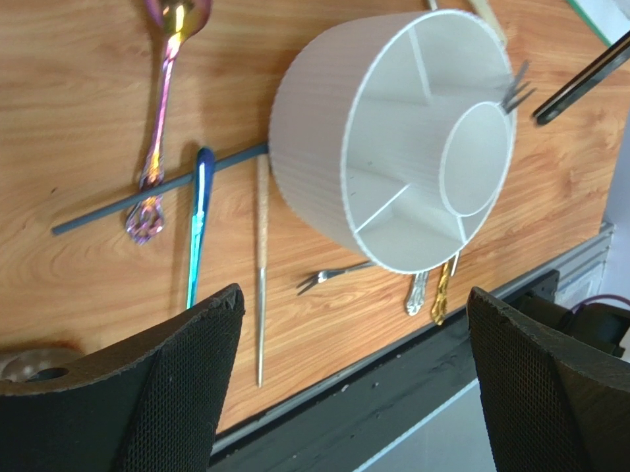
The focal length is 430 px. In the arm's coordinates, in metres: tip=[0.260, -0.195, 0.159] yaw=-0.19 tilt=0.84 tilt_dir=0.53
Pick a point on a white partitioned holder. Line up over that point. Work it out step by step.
White partitioned holder: at (392, 132)
Going straight down, the gripper lands at: (201, 206)
Error right in the image ≈ 0.084 m
Error up in the image ≈ 0.043 m
Image right, in the arm's axes = (cos(yaw), sin(yaw)) = (cos(-0.19), sin(-0.19)) = (0.982, -0.189)
Image up, in the arm's axes = (-sin(yaw), cos(yaw)) = (0.189, 0.982)
Move = error right × image right + error up × image up = 0.084 × (0.982, -0.189) + 0.043 × (0.189, 0.982) = (0.091, 0.026) m
New position = tip + move = (0.260, -0.195) + (0.091, 0.026) = (0.351, -0.169) m
Length of the move = √(0.091² + 0.026²) = 0.095 m
Already lined up (within 0.02 m)? 0.095 ≥ 0.02, so no
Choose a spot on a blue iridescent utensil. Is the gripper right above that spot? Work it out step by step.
Blue iridescent utensil: at (205, 163)
Going straight down, the gripper lands at: (201, 206)
Error right in the image ≈ 0.004 m
Error up in the image ≈ 0.024 m
Image right, in the arm's axes = (cos(yaw), sin(yaw)) = (cos(-0.19), sin(-0.19)) = (0.982, -0.189)
Image up, in the arm's axes = (-sin(yaw), cos(yaw)) = (0.189, 0.982)
Move = error right × image right + error up × image up = 0.004 × (0.982, -0.189) + 0.024 × (0.189, 0.982) = (0.008, 0.023) m
New position = tip + move = (0.260, -0.195) + (0.008, 0.023) = (0.268, -0.172) m
Length of the move = √(0.008² + 0.023²) = 0.024 m
Lined up (within 0.02 m)? 0.024 ≥ 0.02, so no
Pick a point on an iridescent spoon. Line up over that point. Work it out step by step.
Iridescent spoon: at (184, 24)
Going straight down, the gripper lands at: (201, 206)
Error right in the image ≈ -0.001 m
Error up in the image ≈ 0.096 m
Image right, in the arm's axes = (cos(yaw), sin(yaw)) = (cos(-0.19), sin(-0.19)) = (0.982, -0.189)
Image up, in the arm's axes = (-sin(yaw), cos(yaw)) = (0.189, 0.982)
Move = error right × image right + error up × image up = -0.001 × (0.982, -0.189) + 0.096 × (0.189, 0.982) = (0.017, 0.094) m
New position = tip + move = (0.260, -0.195) + (0.017, 0.094) = (0.277, -0.101) m
Length of the move = √(0.017² + 0.094²) = 0.096 m
Already lined up (within 0.02 m)? 0.096 ≥ 0.02, so no
